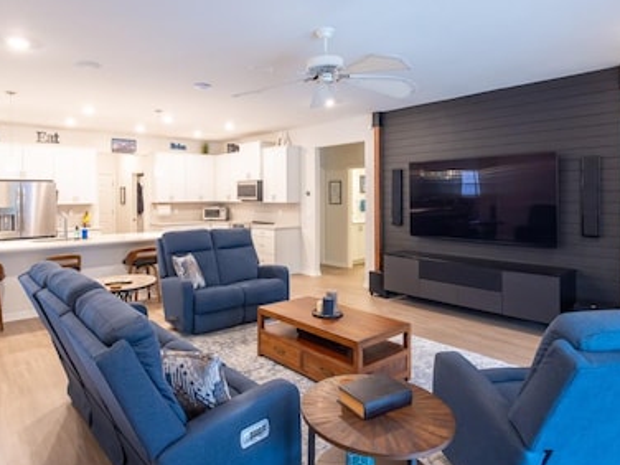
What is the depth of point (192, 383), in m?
1.956
